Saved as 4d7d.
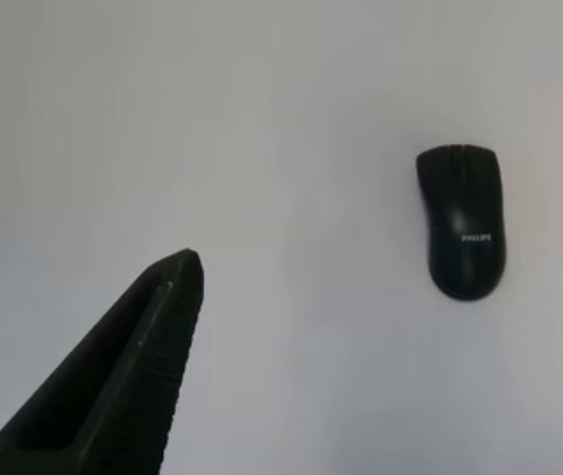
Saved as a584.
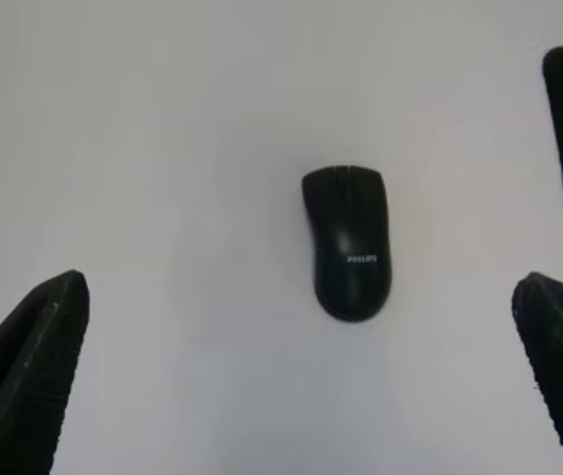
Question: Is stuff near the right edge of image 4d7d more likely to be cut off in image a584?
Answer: no

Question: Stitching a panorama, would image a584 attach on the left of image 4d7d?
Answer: no

